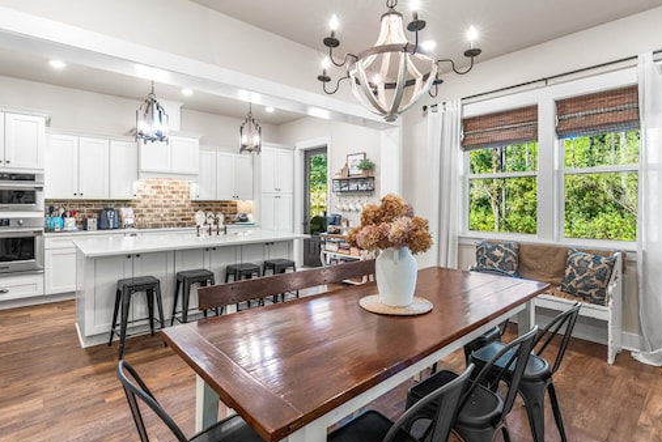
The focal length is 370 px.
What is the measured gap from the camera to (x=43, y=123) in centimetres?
442

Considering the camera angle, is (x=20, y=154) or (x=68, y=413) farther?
(x=20, y=154)

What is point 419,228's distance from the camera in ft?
5.99

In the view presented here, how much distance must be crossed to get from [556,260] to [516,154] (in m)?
1.24

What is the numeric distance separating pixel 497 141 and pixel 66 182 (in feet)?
18.1

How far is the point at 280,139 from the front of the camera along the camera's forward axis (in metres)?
7.43

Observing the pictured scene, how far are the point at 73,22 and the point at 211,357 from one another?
2.45 meters

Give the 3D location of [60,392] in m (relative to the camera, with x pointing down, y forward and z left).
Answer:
(1.16, 2.52, 1.83)

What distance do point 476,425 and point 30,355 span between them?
350 cm

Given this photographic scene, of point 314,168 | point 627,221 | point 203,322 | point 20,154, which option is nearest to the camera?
point 203,322

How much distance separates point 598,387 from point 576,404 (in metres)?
0.39

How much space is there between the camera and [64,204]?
202 inches

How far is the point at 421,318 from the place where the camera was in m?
1.80

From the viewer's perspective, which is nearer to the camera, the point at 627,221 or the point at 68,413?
the point at 68,413

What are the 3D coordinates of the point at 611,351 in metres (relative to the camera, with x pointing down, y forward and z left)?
(1.05, 3.10, -2.28)

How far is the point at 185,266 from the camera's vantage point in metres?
3.82

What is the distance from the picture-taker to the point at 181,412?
7.60ft

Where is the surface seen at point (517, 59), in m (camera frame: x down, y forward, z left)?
(-1.74, 3.94, -2.00)

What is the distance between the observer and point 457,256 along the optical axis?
176 inches

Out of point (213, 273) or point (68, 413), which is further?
point (213, 273)

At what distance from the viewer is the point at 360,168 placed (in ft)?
17.8

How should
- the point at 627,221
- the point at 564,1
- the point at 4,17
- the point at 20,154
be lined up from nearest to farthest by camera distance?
the point at 4,17 < the point at 564,1 < the point at 627,221 < the point at 20,154

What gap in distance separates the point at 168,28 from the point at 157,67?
37 centimetres
